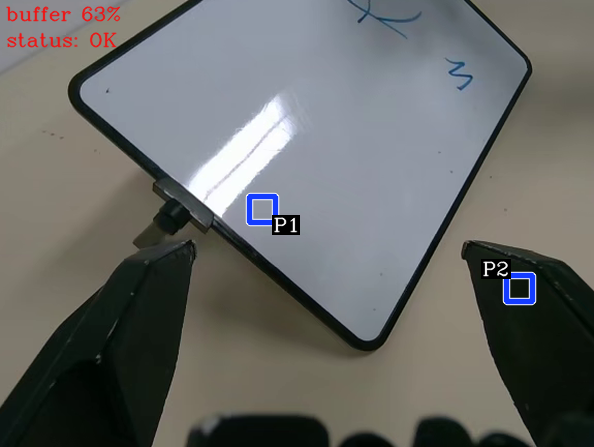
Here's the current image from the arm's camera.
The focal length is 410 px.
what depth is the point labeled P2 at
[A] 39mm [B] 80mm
B

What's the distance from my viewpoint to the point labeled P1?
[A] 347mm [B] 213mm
B

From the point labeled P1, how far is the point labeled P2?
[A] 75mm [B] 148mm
B

